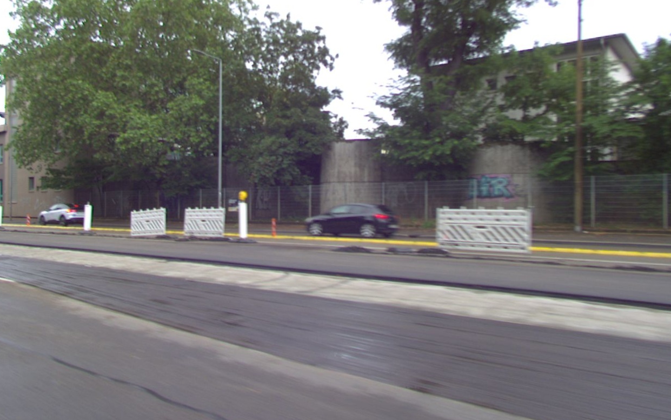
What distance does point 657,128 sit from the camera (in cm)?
2301

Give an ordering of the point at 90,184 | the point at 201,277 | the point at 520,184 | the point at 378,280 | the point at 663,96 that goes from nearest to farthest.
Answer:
1. the point at 378,280
2. the point at 201,277
3. the point at 663,96
4. the point at 520,184
5. the point at 90,184

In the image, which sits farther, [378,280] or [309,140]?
[309,140]

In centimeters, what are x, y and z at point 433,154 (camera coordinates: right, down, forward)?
(483, -271, 2759)

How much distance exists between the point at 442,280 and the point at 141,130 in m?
32.1

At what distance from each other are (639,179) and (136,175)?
3301 cm

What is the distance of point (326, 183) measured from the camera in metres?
33.7

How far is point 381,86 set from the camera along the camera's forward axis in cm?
2842

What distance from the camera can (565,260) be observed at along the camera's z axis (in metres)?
12.3

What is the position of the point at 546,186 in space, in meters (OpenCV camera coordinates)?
(9.76, -1.09, 26.64)

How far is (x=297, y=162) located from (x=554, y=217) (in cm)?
1505

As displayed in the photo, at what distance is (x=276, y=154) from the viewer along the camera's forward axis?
3280 cm

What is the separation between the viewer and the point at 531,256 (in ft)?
43.6

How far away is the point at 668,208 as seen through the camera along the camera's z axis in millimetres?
23082

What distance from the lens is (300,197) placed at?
1355 inches

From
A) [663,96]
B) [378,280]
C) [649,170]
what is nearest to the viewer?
[378,280]

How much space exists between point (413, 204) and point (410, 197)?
0.45 meters

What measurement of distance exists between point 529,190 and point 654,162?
16.3 ft

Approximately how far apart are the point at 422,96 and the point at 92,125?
21.5 meters

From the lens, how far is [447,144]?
88.7 feet

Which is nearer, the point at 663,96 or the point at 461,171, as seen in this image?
the point at 663,96

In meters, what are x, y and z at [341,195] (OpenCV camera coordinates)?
(0.34, -0.86, 32.73)

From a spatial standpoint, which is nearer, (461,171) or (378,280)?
(378,280)
